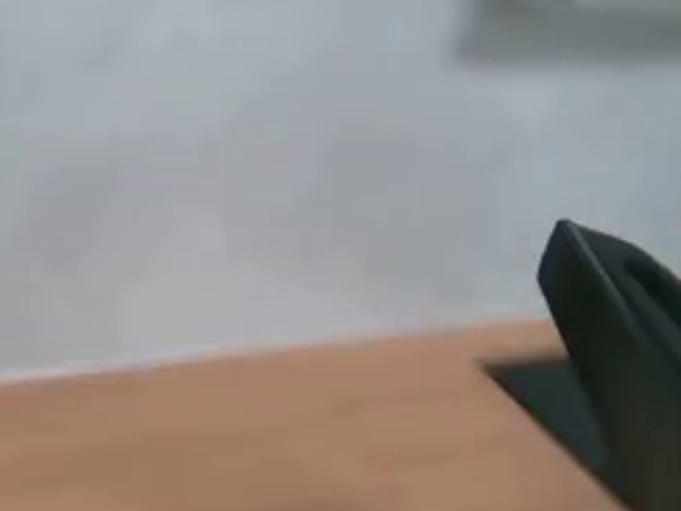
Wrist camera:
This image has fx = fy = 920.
larger camera distance point x=509, y=266 or point x=442, y=26:
point x=509, y=266
estimated depth of point x=581, y=29:
955 millimeters
point x=378, y=121 camera depth:
876 millimeters
point x=512, y=339 distance from viewpoint:
1127 millimeters
point x=238, y=138 distance from lens:
802 millimeters
camera depth of point x=230, y=177:
819 millimeters
d(point x=230, y=177, point x=442, y=26):
233 millimeters
Euclidean distance point x=238, y=138 to point x=378, y=121:
144 millimeters
